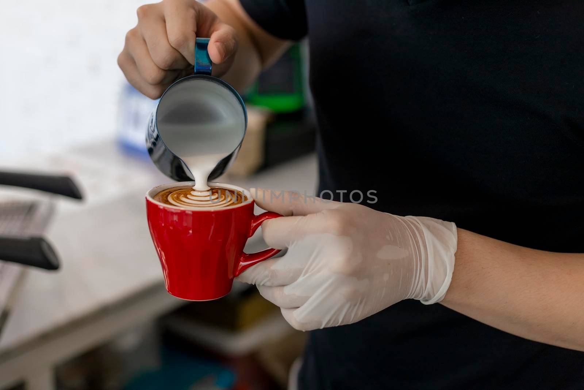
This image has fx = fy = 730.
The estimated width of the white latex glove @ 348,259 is 9.9 cm.
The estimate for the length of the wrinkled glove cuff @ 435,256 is 7.2 cm.
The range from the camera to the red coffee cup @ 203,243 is 60.4 cm.
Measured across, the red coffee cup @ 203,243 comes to 9.8 cm.
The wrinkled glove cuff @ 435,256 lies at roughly 62.6 cm from the camera.
